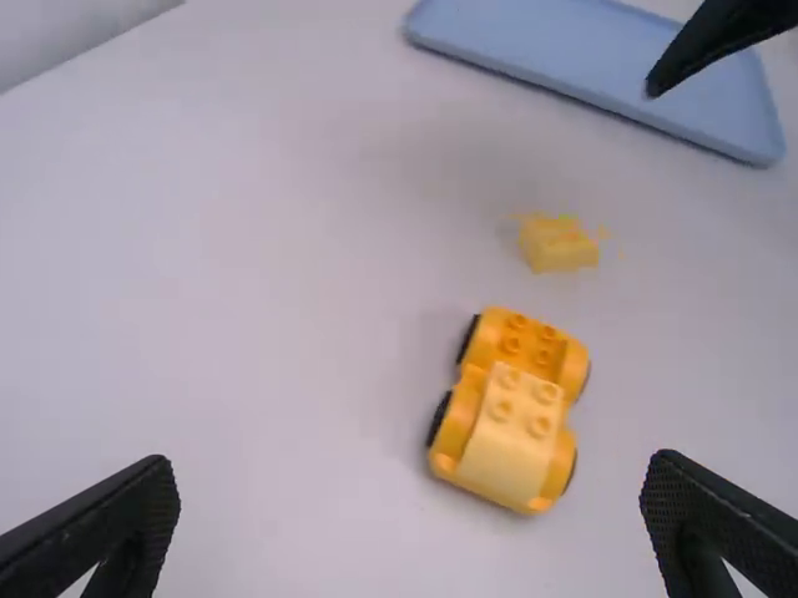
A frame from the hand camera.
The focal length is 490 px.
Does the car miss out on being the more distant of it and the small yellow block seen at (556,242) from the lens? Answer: yes
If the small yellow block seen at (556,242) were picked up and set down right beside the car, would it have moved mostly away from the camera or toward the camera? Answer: toward the camera
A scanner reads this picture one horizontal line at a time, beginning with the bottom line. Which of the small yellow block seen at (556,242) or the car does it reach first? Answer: the car
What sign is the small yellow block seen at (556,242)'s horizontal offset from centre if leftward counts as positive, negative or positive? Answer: negative
